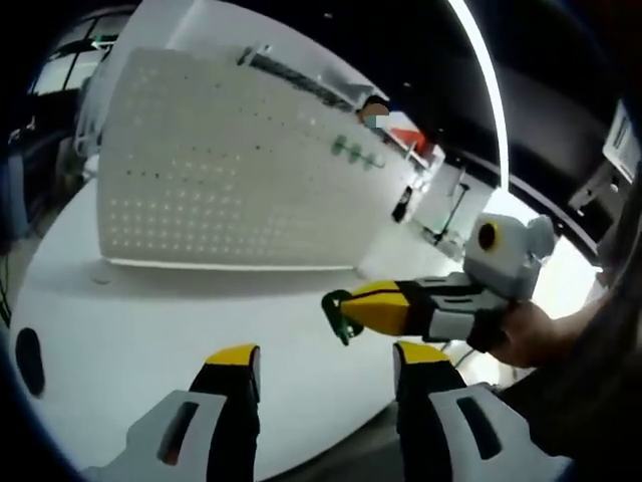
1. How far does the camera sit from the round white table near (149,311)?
Approximately 0.239 m.
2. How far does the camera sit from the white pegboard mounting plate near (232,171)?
Approximately 0.315 m.
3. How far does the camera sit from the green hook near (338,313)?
Approximately 0.152 m.
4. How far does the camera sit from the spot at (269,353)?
Approximately 0.297 m.
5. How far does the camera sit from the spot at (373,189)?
Approximately 0.525 m.
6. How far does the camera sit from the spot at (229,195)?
Approximately 0.337 m.
